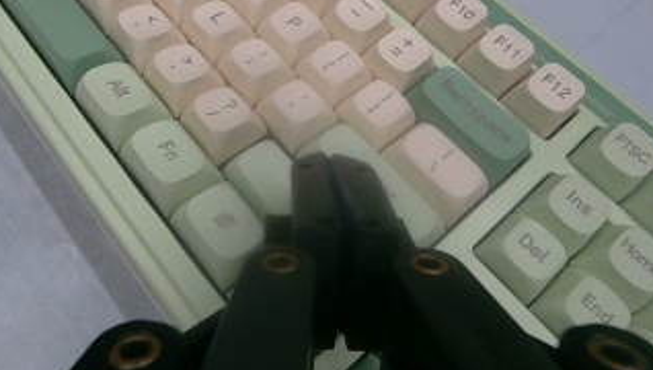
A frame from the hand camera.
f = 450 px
### Tell me how far into the scene the keyboard at column 267, row 35 sits, measured from the camera.
A. 13.6 cm
B. 6.7 cm
C. 9.5 cm
D. 19.4 cm
A

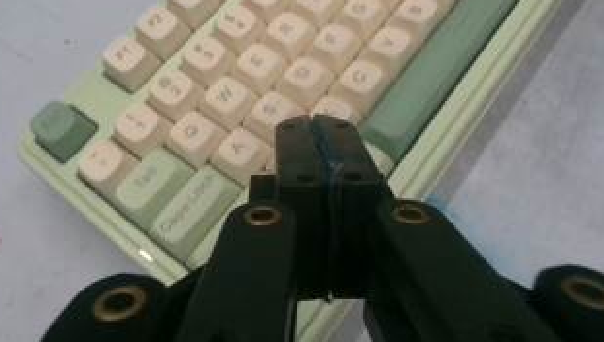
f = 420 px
### Tell me how far into the scene the keyboard at column 267, row 53 sits, measured from the camera.
A. 29.6 cm
B. 16.4 cm
B

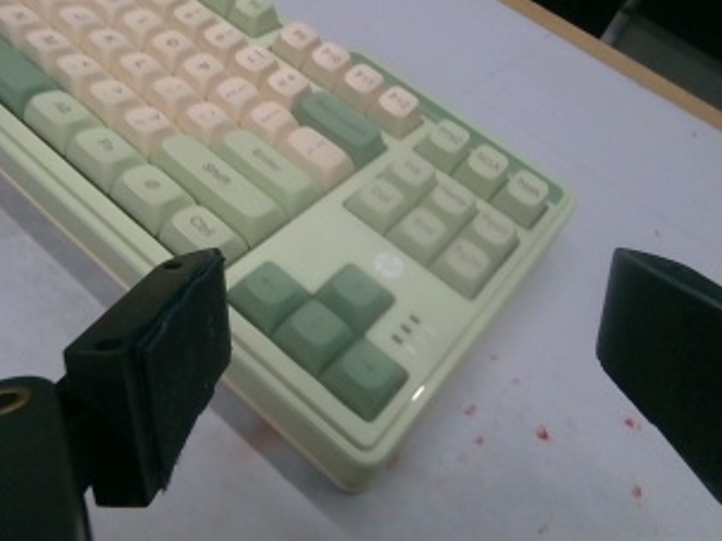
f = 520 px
### Tell me how far into the scene the point at column 191, row 458 sits, measured from the camera.
A. 28.2 cm
B. 53.8 cm
C. 102.4 cm
D. 14.8 cm
D

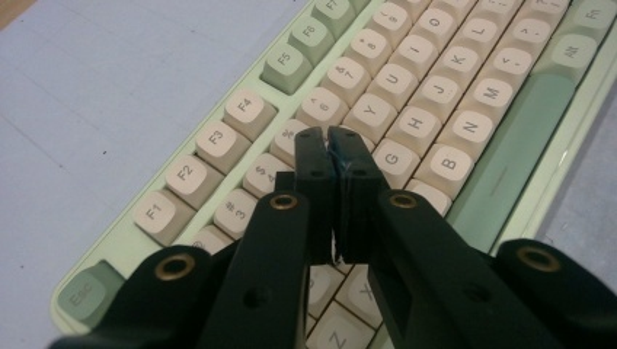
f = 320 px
### Tell me how far into the scene the point at column 61, row 35 sits, measured from the camera.
A. 5.2 cm
B. 2.5 cm
C. 23.8 cm
D. 11.2 cm
C

